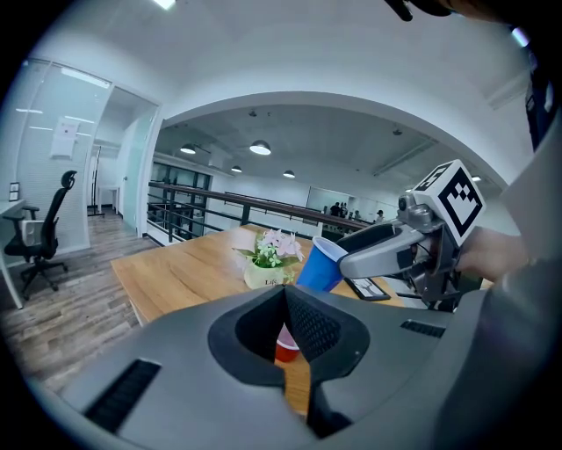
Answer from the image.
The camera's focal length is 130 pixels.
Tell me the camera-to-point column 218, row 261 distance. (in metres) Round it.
approximately 0.5 m
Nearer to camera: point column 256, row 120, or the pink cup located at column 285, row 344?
the pink cup located at column 285, row 344
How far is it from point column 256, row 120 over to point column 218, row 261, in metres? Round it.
approximately 4.2 m
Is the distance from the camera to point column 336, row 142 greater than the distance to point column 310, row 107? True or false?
true
